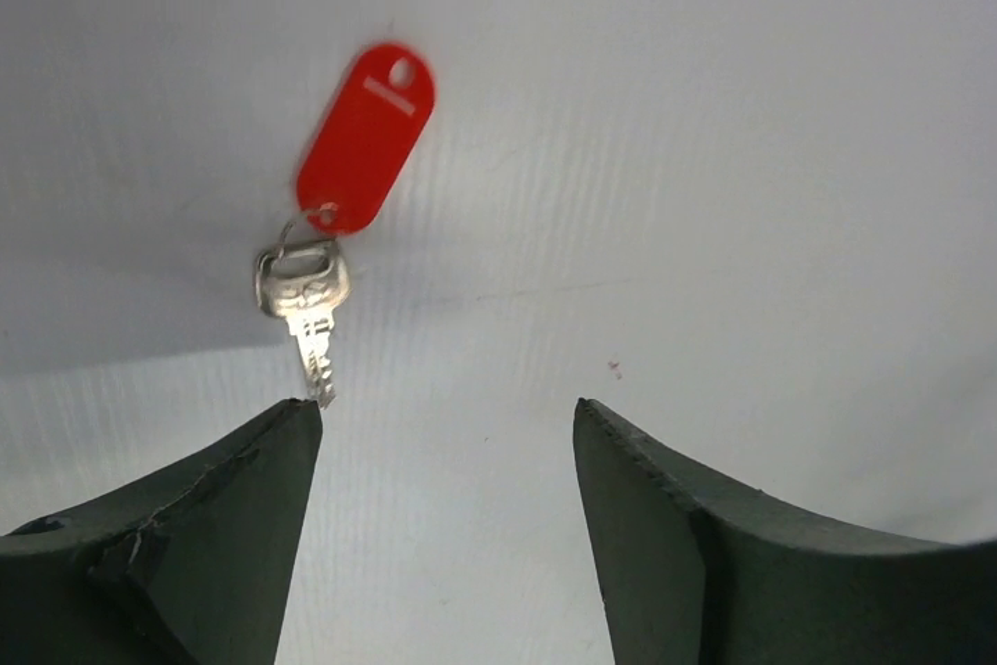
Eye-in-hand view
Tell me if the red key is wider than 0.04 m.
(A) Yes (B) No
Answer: B
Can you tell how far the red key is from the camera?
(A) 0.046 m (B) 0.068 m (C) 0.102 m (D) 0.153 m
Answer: D
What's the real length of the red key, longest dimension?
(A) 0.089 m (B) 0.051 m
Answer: B
